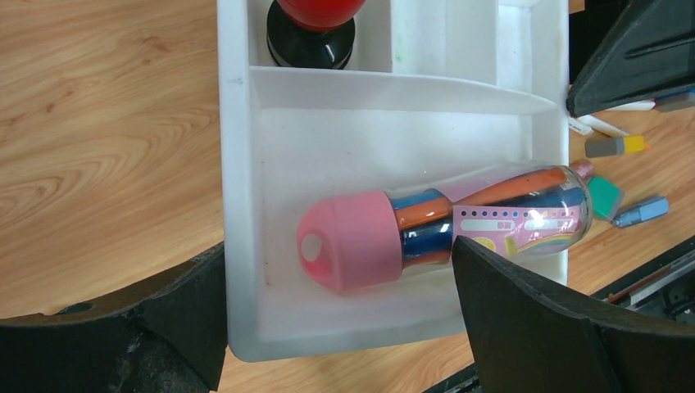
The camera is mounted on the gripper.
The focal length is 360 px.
Question: Is the teal eraser at (606,194) left or right of the gripper, and by how much?
[A] 318 mm right
[B] 318 mm left
Answer: [A] 318 mm right

Question: From where this photo was taken, how far away is the teal eraser at (606,194)?
[A] 799 mm
[B] 439 mm
Answer: [B] 439 mm

Question: Is the arm lined up on the pink cap at (351,220), give or take 25 mm?
[A] No
[B] Yes
Answer: [B] Yes

